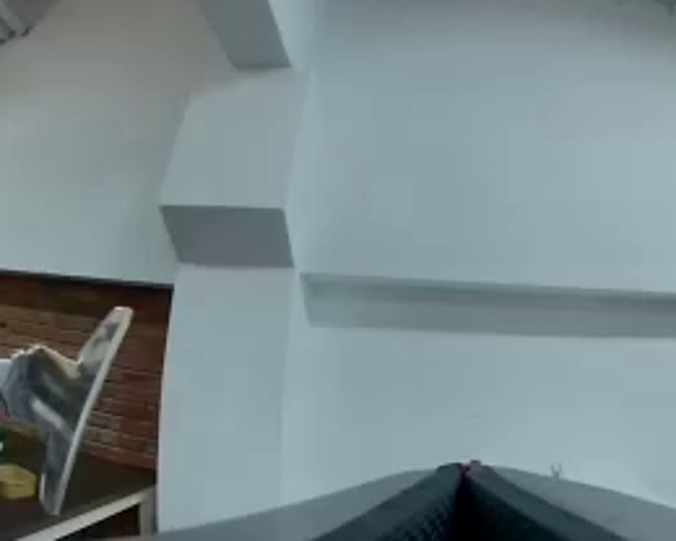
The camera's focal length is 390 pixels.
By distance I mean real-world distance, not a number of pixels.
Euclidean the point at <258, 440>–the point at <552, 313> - 1.11 m
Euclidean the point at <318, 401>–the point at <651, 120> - 1.76 m
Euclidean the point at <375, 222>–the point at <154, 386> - 1.08 m
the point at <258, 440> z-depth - 1.21 m
